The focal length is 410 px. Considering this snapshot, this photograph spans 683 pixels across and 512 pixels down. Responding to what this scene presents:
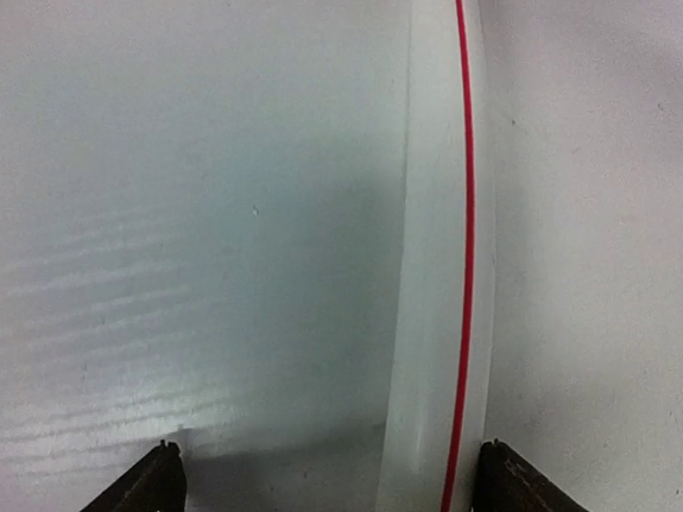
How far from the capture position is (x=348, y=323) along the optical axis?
0.372 ft

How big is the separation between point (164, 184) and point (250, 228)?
0.030m

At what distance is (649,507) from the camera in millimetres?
117

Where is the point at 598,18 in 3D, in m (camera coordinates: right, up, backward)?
(0.147, 0.136, -0.175)

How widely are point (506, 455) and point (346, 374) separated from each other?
48 millimetres

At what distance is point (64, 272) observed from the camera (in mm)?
104

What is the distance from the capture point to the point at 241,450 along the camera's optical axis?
101 millimetres

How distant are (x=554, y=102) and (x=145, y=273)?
0.165 m

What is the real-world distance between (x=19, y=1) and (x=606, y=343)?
284 mm

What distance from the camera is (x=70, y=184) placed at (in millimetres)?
109

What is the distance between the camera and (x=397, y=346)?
0.113 metres

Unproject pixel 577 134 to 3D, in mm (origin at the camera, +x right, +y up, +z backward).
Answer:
(98, 50, -146)

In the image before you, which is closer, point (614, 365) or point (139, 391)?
point (139, 391)

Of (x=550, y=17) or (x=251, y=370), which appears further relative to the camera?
(x=550, y=17)

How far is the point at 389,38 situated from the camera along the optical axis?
0.461 ft

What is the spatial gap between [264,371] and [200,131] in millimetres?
75

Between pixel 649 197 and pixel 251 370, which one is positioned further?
pixel 649 197

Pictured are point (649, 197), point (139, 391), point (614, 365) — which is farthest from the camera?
point (649, 197)

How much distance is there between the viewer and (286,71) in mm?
129

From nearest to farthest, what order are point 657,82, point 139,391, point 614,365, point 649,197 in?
point 139,391, point 614,365, point 649,197, point 657,82

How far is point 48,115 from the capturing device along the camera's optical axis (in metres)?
0.112

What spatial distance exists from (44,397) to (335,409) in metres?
0.088

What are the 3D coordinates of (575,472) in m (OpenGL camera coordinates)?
(0.083, -0.075, -0.115)
